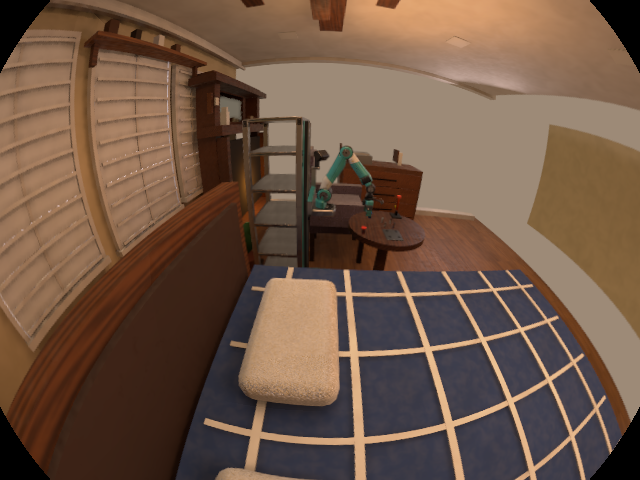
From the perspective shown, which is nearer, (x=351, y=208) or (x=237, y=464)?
(x=237, y=464)

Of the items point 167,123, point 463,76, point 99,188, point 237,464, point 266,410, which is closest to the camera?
point 237,464

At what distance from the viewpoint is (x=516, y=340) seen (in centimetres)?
71.1

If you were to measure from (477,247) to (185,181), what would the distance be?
4671mm

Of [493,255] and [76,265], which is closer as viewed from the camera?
[76,265]

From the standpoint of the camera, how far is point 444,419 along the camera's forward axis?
18.76 inches

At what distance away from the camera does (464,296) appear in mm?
1041

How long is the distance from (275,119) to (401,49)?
2699mm

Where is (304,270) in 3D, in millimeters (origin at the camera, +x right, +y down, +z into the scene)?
(-90, 176, 1247)

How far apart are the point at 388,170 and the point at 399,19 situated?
2172mm

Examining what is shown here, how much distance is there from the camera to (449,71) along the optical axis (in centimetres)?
251.4

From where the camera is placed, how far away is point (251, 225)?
5.128 ft

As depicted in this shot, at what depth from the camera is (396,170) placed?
10.060ft

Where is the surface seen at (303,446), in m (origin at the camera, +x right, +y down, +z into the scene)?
(-0.050, 0.628, 0.448)

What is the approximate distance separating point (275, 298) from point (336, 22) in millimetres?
2527

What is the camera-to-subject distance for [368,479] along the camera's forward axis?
1.118 ft

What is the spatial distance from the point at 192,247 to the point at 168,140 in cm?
201.7

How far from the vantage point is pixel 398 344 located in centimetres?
80.5

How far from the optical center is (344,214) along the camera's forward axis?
7.496 feet

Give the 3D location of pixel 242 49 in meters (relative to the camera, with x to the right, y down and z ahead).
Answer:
(-1.210, -2.974, 2.317)

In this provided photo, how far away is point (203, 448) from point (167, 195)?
231.9 centimetres

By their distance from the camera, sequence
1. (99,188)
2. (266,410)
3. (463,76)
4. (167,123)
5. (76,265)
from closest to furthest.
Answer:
(266,410), (76,265), (99,188), (167,123), (463,76)

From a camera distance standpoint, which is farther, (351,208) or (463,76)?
(463,76)
